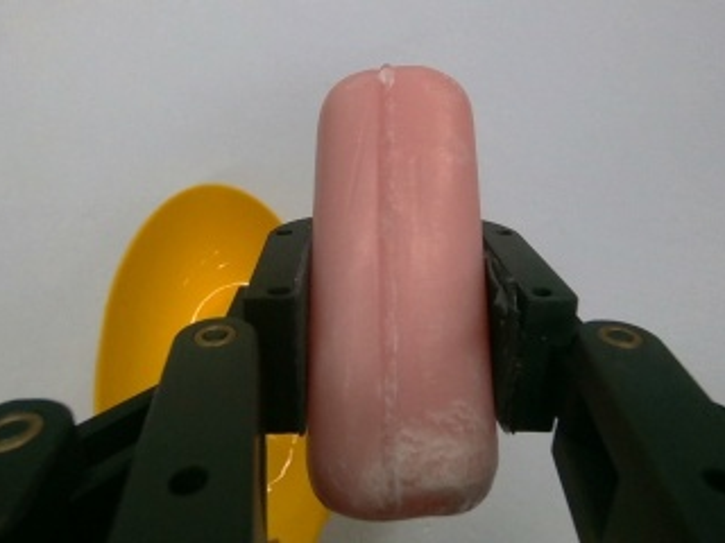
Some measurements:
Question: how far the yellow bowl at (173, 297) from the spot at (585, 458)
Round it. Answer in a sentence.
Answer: The distance of the yellow bowl at (173, 297) from the spot at (585, 458) is about 14cm.

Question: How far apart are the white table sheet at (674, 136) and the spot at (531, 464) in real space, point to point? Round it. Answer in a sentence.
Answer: A string stretched from the white table sheet at (674, 136) to the spot at (531, 464) would measure 18cm.

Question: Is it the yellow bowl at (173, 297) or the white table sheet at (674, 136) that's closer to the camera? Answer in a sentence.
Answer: In this photo, of the yellow bowl at (173, 297) and the white table sheet at (674, 136), the one closer to the camera is the yellow bowl.

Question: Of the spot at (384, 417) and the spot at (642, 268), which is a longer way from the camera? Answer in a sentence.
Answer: Of the spot at (384, 417) and the spot at (642, 268), the more distant from the viewpoint is the spot at (642, 268).

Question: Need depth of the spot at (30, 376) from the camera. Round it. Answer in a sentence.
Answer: The spot at (30, 376) is at a depth of 20cm.

